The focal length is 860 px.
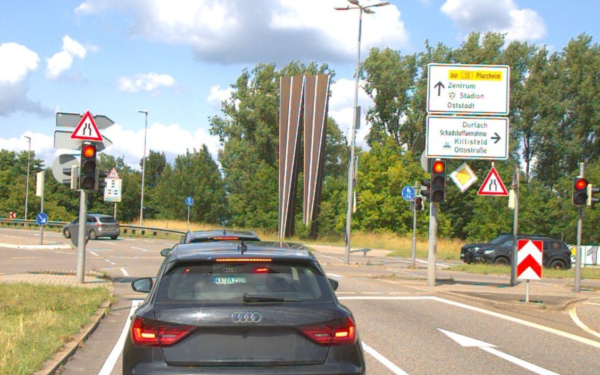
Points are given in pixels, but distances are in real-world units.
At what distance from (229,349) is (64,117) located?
17.2 metres

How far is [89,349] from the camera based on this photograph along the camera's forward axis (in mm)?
10746

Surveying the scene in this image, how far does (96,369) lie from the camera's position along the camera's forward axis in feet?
30.2

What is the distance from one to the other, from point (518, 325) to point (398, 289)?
746 cm

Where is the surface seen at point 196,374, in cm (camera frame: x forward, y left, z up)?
(556, 68, -117)

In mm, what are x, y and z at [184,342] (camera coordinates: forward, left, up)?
(5639, 764, -980)

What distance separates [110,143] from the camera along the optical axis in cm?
2221

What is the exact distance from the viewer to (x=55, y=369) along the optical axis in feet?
28.9

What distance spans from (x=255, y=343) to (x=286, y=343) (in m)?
0.21

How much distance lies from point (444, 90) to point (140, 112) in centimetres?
3904

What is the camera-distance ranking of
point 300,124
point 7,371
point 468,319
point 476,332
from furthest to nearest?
1. point 300,124
2. point 468,319
3. point 476,332
4. point 7,371

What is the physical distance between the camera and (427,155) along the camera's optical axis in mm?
23560

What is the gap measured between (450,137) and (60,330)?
14972mm

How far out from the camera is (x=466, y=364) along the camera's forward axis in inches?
399

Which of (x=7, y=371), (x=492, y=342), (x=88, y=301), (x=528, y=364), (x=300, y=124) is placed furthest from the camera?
(x=300, y=124)

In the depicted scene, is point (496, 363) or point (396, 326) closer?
point (496, 363)

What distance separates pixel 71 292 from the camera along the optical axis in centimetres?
1772

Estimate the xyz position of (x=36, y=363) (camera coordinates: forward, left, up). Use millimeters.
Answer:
(8617, 2704, -1721)

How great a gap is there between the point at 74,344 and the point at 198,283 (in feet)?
17.7

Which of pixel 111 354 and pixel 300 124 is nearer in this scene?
pixel 111 354

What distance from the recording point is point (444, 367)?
32.0ft

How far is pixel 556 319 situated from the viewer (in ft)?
49.8

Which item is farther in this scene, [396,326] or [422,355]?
[396,326]
